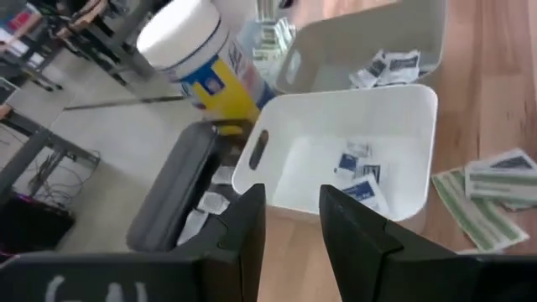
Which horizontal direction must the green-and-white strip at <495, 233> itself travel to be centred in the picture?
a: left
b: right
a

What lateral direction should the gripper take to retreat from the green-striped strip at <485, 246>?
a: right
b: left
b

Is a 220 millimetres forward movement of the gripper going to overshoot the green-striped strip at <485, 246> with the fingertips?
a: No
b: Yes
b

